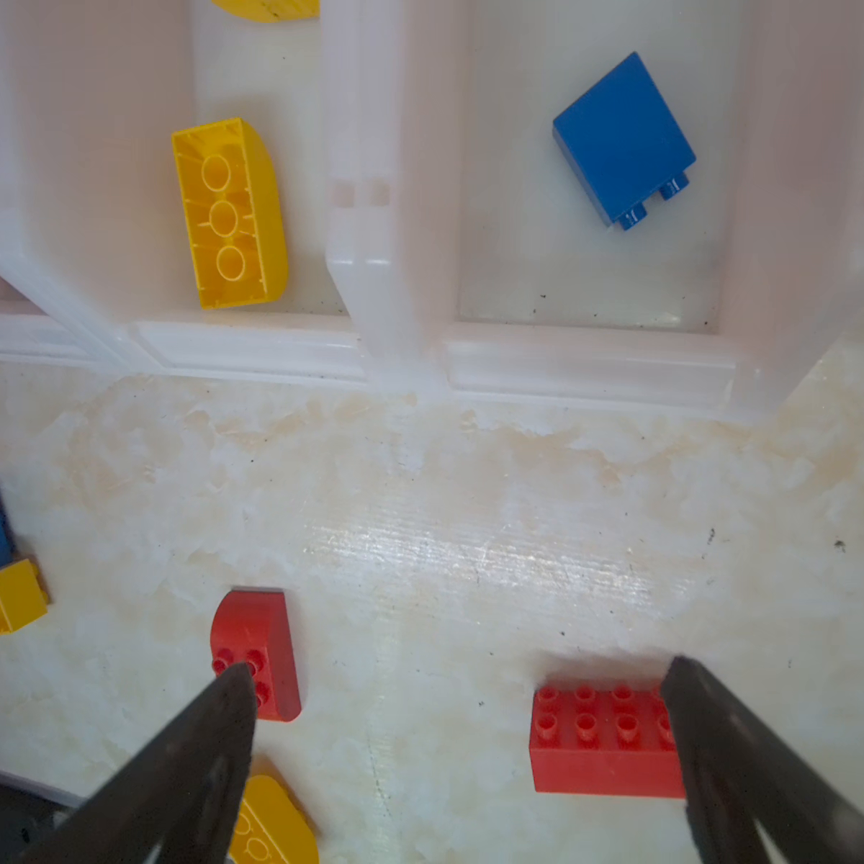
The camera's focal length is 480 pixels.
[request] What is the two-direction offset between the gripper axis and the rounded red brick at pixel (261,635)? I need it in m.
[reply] 0.093 m left and 0.106 m down
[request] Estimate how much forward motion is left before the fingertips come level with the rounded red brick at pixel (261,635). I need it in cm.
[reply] 10.2 cm
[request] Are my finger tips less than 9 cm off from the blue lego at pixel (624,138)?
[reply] No
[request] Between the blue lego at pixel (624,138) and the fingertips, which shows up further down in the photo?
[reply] The fingertips
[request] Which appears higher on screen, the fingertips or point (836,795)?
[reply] The fingertips
